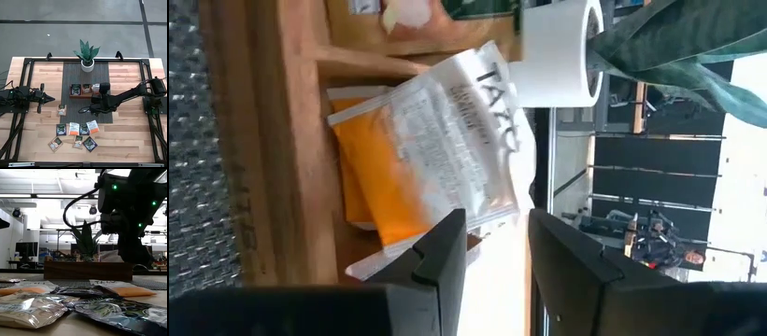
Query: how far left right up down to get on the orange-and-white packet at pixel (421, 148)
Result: 3.1 centimetres to the left / 2.1 centimetres up
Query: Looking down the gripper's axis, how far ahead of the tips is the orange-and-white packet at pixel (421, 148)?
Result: 1.8 centimetres
